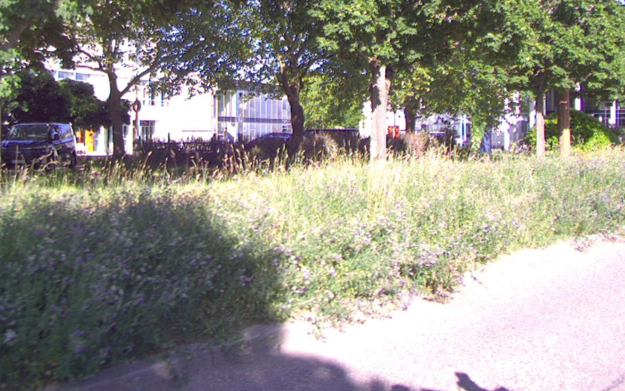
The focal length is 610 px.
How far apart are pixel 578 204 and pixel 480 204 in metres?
2.22

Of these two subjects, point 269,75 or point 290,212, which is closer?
point 290,212

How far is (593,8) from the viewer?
26159mm

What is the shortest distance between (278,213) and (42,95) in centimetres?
2720

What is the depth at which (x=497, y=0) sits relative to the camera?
16.3 m

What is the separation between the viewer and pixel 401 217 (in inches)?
270

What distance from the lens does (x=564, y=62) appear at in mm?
25634

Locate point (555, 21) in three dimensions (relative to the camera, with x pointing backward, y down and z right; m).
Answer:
(-24.55, -6.46, 9.16)

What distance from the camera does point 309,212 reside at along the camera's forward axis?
263 inches

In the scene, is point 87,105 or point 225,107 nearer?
point 87,105

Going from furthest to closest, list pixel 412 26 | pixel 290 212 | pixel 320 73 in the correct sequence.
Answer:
pixel 320 73 → pixel 412 26 → pixel 290 212

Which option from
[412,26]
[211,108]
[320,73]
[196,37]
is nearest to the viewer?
[412,26]

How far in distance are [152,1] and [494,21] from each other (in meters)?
10.7

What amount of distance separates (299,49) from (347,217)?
27372 mm

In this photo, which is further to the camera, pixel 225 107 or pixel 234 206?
pixel 225 107

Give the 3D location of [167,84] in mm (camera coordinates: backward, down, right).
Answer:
(-32395, -5803, -7962)

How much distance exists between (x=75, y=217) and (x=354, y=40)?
11140 mm

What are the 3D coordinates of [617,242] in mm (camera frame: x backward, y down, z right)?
(-8949, 560, 3965)

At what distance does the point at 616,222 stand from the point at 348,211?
5.09 m

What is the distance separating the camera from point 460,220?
6.82 metres

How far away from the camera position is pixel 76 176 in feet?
64.2

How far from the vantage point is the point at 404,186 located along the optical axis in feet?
26.8

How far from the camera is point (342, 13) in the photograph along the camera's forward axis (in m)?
15.8
